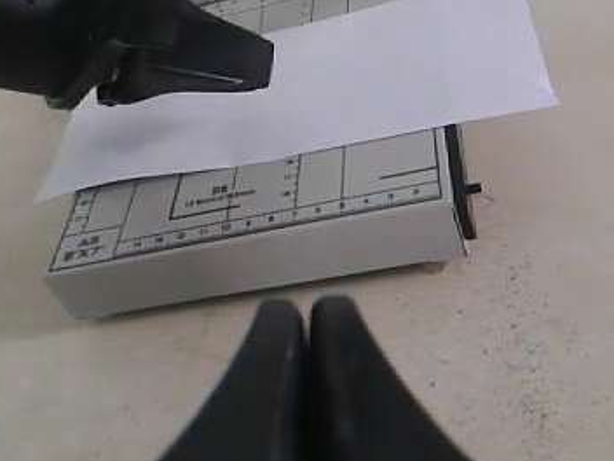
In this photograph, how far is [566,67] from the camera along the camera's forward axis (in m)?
0.422

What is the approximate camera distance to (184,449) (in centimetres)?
8.2

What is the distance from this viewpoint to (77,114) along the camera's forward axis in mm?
462

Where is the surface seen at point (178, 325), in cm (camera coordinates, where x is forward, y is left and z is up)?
(38.4, 5.6, -4.1)

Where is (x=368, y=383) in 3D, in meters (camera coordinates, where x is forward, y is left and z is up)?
(0.094, -0.007, -0.016)

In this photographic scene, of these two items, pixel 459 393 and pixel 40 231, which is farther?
pixel 40 231

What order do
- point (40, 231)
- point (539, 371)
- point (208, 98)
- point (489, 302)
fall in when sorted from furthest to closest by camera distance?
1. point (40, 231)
2. point (208, 98)
3. point (489, 302)
4. point (539, 371)

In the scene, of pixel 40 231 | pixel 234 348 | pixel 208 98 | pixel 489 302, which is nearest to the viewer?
pixel 489 302

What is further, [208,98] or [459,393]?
[208,98]

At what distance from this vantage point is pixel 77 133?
44.6 centimetres

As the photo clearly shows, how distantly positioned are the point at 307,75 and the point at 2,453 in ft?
0.692

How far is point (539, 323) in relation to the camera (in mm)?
324

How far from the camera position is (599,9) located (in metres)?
0.446

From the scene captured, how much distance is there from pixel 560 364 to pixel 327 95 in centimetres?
16.1

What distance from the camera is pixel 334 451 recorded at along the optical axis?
0.276 feet

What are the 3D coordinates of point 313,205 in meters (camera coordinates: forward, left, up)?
(0.351, -0.002, 0.010)

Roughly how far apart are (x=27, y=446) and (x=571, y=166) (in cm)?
25.5

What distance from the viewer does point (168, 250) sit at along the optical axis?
1.189ft

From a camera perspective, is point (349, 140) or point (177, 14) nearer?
point (177, 14)

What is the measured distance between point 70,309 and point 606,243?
0.231 m

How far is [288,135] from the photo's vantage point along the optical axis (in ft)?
1.267

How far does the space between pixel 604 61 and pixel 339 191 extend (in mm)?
161

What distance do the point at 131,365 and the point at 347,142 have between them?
0.133 metres
